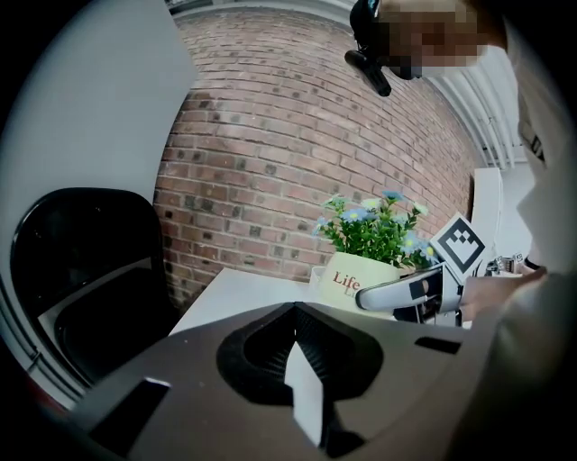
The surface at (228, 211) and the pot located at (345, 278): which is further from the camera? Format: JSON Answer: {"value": "surface at (228, 211)"}
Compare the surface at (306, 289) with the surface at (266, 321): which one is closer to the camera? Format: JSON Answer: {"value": "surface at (266, 321)"}
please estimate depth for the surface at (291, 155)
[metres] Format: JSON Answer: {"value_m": 0.460}
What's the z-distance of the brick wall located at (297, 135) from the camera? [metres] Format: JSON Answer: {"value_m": 0.449}
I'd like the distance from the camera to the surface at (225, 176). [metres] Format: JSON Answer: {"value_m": 0.443}
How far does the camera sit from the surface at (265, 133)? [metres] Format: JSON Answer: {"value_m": 0.433}
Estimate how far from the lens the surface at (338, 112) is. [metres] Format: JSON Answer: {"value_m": 0.447}
